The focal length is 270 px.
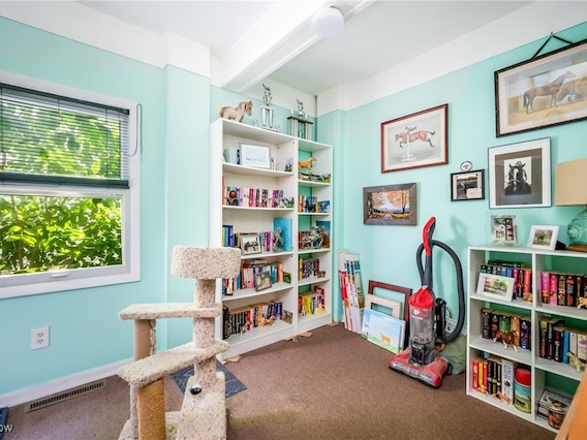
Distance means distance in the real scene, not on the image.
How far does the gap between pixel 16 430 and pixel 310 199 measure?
2.69 meters

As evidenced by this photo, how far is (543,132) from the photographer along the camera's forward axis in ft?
6.10

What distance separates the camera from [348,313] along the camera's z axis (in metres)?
2.81

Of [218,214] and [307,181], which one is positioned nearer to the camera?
[218,214]

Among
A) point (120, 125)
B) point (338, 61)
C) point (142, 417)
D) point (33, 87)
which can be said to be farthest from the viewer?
point (338, 61)

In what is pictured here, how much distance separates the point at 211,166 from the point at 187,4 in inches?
44.6

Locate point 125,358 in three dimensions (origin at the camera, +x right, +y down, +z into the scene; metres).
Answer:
(-1.29, 1.07, 2.04)

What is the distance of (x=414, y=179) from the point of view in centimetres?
252

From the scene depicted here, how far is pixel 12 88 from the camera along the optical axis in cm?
165

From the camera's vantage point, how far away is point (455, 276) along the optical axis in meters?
2.26

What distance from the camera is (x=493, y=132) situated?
6.79ft

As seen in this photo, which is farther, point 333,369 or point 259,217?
point 259,217

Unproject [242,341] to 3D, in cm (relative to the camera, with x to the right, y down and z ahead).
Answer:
(-44, 104, 230)

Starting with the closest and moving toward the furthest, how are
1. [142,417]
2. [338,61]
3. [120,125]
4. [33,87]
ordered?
[142,417] → [33,87] → [120,125] → [338,61]

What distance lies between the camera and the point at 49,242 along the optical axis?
70.9 inches

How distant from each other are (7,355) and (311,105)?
3.40 meters

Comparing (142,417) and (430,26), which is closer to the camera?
(142,417)

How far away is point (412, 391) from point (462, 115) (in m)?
2.12

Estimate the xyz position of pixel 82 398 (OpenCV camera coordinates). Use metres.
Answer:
(-1.36, 1.15, 1.70)

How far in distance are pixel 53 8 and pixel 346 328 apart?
138 inches

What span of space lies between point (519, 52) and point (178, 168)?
2656mm

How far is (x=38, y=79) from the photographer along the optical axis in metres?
1.71

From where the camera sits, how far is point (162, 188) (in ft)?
7.21
